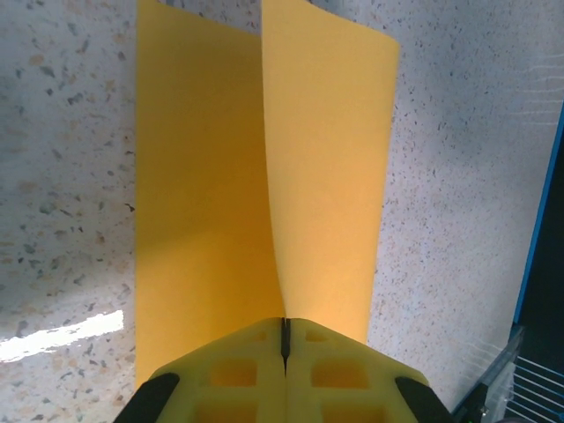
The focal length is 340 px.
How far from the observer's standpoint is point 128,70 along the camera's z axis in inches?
3.85

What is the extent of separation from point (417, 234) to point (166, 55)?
20.7cm

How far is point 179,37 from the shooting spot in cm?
10.6

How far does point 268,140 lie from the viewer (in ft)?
0.45

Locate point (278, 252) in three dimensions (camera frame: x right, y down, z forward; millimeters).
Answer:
(-1, 19, 156)

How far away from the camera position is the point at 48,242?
0.304 ft

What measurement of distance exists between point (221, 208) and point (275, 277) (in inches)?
1.82

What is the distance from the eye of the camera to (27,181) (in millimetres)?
87

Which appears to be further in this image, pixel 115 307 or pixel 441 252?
pixel 441 252

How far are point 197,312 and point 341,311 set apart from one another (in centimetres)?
9.8

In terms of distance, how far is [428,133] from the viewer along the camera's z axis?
229mm

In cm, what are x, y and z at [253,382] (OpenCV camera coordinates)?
(-0.6, 3.5, 6.9)

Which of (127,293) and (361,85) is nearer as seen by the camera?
(127,293)

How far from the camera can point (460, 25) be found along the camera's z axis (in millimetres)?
230

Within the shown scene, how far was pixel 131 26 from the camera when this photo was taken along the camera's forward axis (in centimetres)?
9.6

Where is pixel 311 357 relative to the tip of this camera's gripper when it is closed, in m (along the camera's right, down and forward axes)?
(0.005, -0.005, -0.025)

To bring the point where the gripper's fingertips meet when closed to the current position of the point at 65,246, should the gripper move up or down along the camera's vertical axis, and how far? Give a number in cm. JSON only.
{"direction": "up", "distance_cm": 2.4}

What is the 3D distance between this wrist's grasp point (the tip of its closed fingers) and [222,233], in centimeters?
5.2

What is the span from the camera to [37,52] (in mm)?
83

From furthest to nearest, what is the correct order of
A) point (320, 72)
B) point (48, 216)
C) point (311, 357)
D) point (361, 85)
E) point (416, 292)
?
point (416, 292) > point (361, 85) > point (320, 72) > point (48, 216) > point (311, 357)

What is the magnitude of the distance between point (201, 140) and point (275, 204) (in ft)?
0.15

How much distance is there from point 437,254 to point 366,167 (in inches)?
5.42

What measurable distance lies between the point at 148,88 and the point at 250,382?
0.09 m

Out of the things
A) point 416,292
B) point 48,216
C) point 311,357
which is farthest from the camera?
point 416,292

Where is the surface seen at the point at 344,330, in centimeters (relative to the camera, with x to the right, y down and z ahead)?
(3.8, 7.2, 20.7)

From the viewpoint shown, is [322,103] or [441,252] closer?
[322,103]

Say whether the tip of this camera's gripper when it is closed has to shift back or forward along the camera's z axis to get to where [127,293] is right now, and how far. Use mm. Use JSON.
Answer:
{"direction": "forward", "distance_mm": 18}
